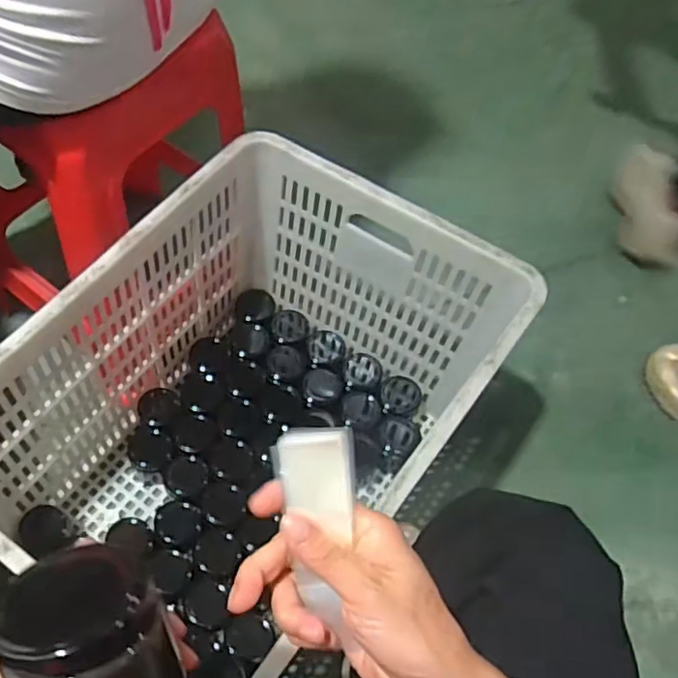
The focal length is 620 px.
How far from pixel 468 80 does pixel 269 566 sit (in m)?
1.45

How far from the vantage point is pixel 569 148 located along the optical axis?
1363mm

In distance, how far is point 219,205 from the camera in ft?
2.73

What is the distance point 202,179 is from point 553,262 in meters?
0.72

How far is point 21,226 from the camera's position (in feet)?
3.44

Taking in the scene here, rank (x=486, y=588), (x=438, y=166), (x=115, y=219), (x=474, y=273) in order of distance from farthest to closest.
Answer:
(x=438, y=166) → (x=474, y=273) → (x=115, y=219) → (x=486, y=588)

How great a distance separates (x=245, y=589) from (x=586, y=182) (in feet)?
3.80

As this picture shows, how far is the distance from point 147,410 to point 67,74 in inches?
23.71

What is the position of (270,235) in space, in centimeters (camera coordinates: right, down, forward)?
(-11.0, -14.7, 94.1)

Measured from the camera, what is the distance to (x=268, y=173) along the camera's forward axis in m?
0.85

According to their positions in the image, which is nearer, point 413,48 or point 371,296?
point 371,296

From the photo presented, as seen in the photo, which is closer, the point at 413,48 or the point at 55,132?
the point at 55,132

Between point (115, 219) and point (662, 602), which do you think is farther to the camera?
point (662, 602)

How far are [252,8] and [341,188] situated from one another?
965 millimetres

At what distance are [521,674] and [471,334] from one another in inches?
19.89

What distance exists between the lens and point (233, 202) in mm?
857

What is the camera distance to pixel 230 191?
0.84m

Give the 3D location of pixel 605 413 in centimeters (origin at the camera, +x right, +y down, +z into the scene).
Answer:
(41.8, 13.1, 107.7)

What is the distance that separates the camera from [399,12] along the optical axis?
162.7cm

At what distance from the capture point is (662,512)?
0.98 m

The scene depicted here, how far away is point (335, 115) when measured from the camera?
141.0 centimetres

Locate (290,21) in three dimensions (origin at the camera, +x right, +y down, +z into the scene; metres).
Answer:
(-0.134, -0.729, 1.575)

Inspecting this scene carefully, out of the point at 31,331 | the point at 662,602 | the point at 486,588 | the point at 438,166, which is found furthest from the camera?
the point at 438,166
